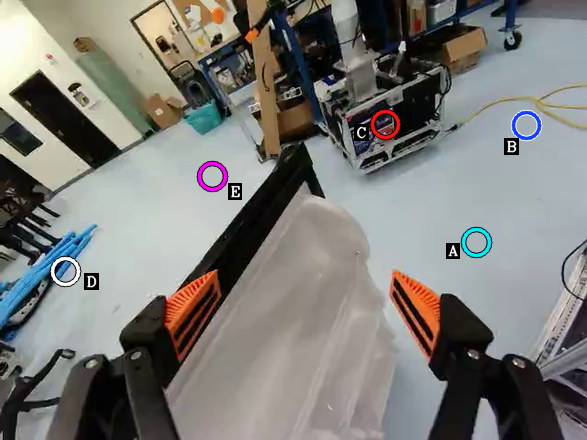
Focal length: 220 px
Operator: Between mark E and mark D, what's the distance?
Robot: Roughly 1.81 m.
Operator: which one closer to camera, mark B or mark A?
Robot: Mark A.
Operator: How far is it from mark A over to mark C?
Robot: Roughly 0.76 m.
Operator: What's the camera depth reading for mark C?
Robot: Roughly 1.21 m.
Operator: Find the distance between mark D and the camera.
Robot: Roughly 2.21 m.
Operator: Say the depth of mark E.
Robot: Roughly 2.37 m.
